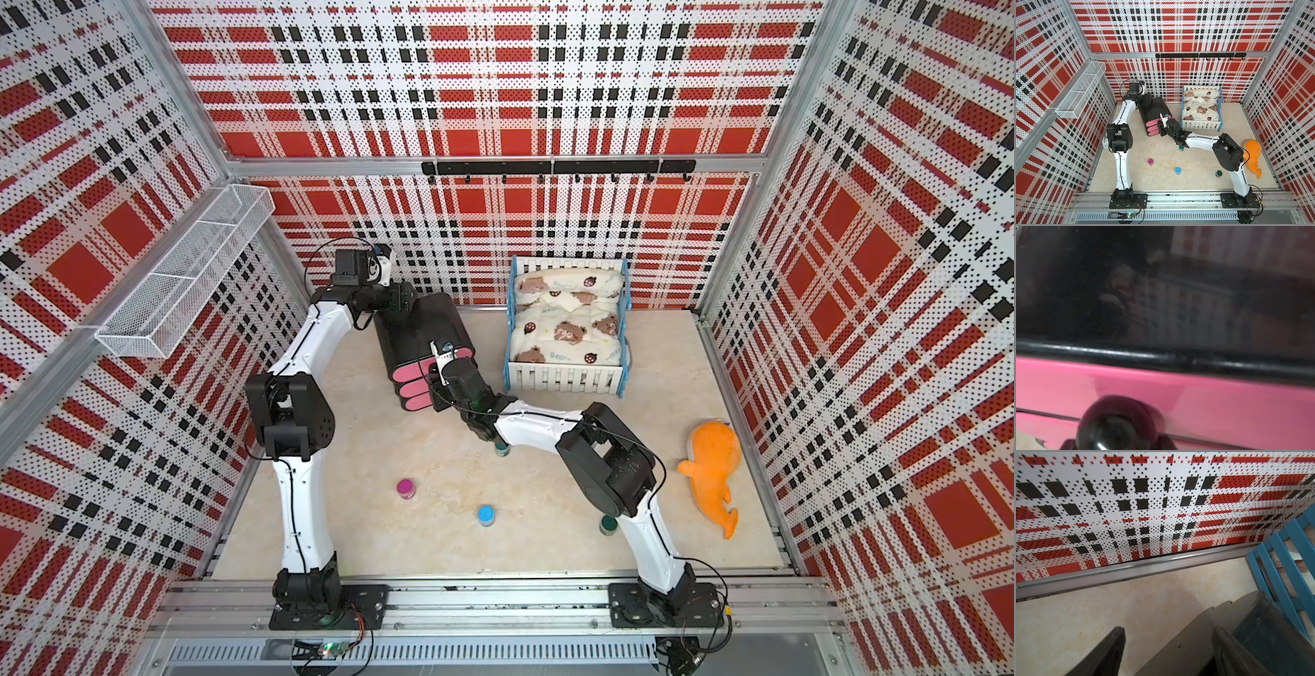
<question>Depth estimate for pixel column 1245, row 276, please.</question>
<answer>About 88 millimetres.</answer>
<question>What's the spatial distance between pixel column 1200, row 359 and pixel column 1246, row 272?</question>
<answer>About 38 millimetres, straight-line.</answer>
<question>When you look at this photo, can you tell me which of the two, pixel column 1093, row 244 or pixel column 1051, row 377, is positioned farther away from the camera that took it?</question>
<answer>Pixel column 1093, row 244 lies farther out.</answer>
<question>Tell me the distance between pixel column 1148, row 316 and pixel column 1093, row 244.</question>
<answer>About 51 millimetres.</answer>
